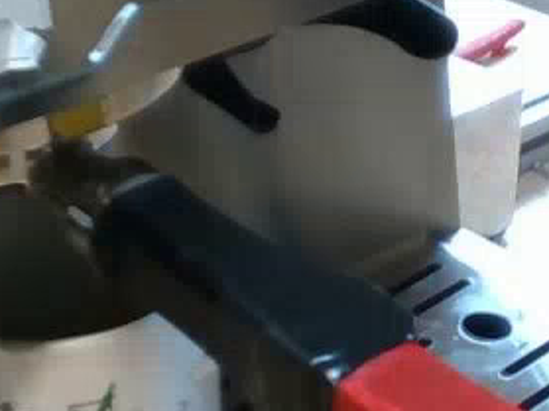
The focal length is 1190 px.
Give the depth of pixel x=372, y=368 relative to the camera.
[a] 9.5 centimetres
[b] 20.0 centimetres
[b] 20.0 centimetres

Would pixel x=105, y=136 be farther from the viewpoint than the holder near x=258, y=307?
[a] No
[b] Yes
[b] Yes

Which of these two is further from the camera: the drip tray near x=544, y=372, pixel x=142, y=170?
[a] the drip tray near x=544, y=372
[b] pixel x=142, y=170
[a] the drip tray near x=544, y=372

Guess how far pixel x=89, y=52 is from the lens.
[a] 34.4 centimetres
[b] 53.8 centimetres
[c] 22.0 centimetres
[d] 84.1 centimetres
[c] 22.0 centimetres

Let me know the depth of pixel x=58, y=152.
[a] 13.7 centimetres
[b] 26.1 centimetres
[b] 26.1 centimetres

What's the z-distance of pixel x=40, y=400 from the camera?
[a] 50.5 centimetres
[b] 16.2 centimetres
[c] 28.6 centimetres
[c] 28.6 centimetres

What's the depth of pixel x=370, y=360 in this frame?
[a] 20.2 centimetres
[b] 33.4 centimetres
[a] 20.2 centimetres

